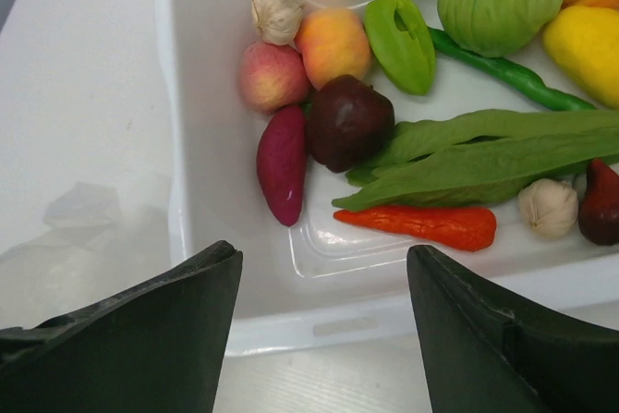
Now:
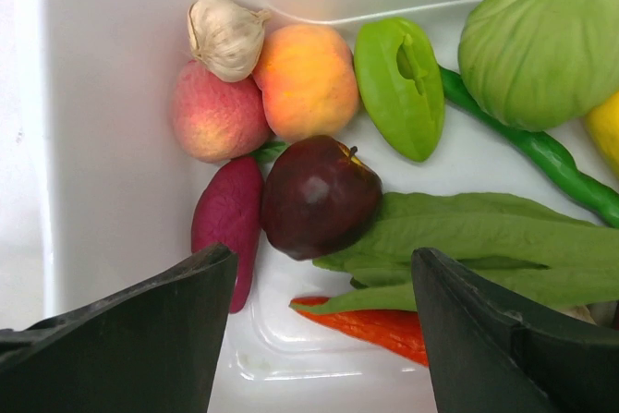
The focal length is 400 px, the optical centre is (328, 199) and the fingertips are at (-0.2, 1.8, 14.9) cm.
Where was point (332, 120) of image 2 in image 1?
[352, 65]
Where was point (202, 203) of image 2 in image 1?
[264, 138]
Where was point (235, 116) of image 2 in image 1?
[284, 70]
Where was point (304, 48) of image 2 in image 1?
[329, 17]
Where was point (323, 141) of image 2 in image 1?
[347, 77]
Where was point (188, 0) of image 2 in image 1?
out of view
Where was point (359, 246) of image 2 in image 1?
[382, 160]
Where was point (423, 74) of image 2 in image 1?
[414, 27]
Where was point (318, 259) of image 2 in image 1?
[351, 170]
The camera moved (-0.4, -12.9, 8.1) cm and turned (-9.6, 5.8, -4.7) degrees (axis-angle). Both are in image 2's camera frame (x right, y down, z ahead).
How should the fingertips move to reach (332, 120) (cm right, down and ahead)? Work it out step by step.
Same point in image 1: (352, 65)
Lens distortion: small
Without the rotation = (352, 65) rotated by (9.6, -5.8, 4.7) degrees = (326, -13)
Disparity in y = -13 - 120 = -133 px
Pixels from centre = -13 - 199 = -212 px
Depth = (focal length * move down - pixels from centre * move ahead) / disparity = (400 * (-12.9) - (-212) * 8.1) / (-133) = (-5160 - (-1717.2)) / (-133) = -3442.8 / (-133) = 25.9 cm
Right of the camera = (x - centre x) * depth / focal length = (332 - 328) * 25.9 / 400 = 0.3 cm
Down from the camera = (y - centre y) * depth / focal length = (120 - 199) * 25.9 / 400 = -5.1 cm
From the fingertips = (right, down, depth) - fingertips = (0.3, -5.1, 25.9) - (-0.2, 1.8, 14.9) = (0.5, -6.9, 11.0) cm
Is that point where the fingertips would close? no
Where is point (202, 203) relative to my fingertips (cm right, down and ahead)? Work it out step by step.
Same point in image 1: (264, 138)
Lens distortion: small
Without the rotation = (264, 138) rotated by (9.6, -5.8, 4.7) degrees = (226, 58)
Disparity in y = 58 - 203 = -145 px
Pixels from centre = 58 - 199 = -141 px
Depth = (focal length * move down - pixels from centre * move ahead) / disparity = (400 * (-12.9) - (-141) * 8.1) / (-145) = (-5160 - (-1142.1)) / (-145) = -4017.9 / (-145) = 27.7 cm
Right of the camera = (x - centre x) * depth / focal length = (202 - 328) * 27.7 / 400 = -8.7 cm
Down from the camera = (y - centre y) * depth / focal length = (203 - 199) * 27.7 / 400 = 0.3 cm
From the fingertips = (right, down, depth) - fingertips = (-8.7, 0.3, 27.7) - (-0.2, 1.8, 14.9) = (-8.5, -1.5, 12.8) cm
Is that point where the fingertips would close? no
